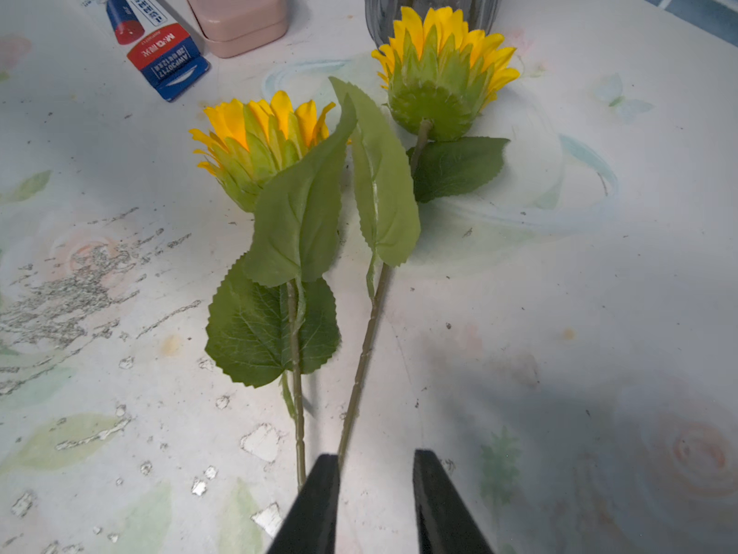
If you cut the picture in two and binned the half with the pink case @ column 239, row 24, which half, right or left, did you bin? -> Left
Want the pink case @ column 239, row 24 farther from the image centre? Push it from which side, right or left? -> Right
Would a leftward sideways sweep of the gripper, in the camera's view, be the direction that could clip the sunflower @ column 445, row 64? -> No
